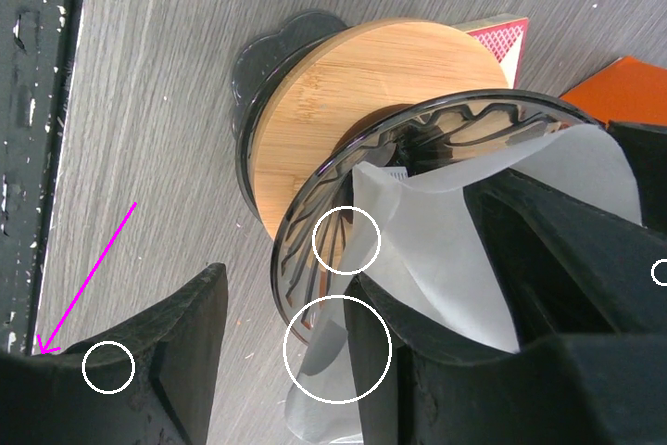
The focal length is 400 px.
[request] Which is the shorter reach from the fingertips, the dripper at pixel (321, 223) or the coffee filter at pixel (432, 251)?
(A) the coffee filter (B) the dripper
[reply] (B)
